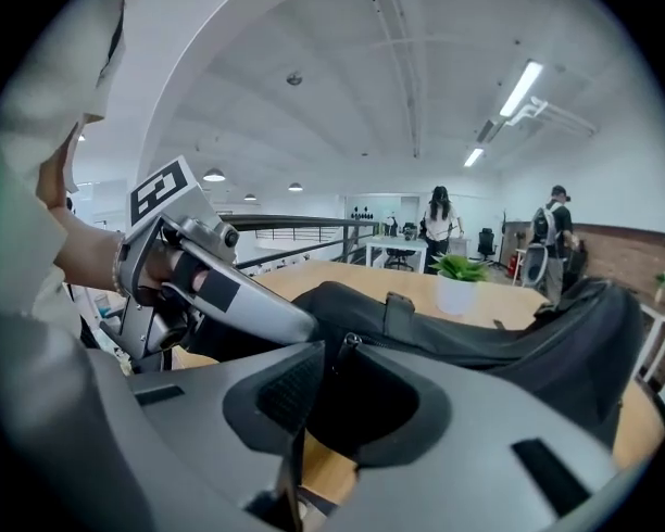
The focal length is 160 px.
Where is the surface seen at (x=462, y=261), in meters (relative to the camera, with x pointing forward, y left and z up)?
(0.328, -0.307, 0.011)

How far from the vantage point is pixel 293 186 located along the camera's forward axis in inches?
211.53

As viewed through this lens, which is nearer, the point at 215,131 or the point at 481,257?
the point at 215,131

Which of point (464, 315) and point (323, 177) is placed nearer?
point (464, 315)

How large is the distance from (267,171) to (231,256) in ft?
22.087

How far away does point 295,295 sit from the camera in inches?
19.28

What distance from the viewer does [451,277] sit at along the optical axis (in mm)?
344

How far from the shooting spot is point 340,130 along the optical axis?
3562mm

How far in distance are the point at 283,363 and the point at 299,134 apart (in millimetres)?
5124

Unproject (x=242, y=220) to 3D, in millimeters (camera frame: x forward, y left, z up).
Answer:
(675, 403, 202)

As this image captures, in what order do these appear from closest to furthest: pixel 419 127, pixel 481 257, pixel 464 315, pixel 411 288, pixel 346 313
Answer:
pixel 346 313 < pixel 464 315 < pixel 411 288 < pixel 419 127 < pixel 481 257

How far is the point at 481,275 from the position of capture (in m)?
0.302

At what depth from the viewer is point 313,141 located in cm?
406.7

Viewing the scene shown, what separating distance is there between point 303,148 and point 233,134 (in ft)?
6.815

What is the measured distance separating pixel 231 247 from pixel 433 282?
67.0cm

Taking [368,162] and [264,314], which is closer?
[264,314]

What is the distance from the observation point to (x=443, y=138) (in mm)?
3111

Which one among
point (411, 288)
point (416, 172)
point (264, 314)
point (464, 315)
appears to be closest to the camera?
point (264, 314)

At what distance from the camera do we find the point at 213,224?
0.129 meters

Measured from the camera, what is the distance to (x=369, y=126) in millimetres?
3298

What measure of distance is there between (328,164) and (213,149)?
11.950 ft

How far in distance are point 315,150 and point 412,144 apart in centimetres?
294.3

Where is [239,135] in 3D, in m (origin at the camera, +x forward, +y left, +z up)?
(3.257, 2.425, 3.382)
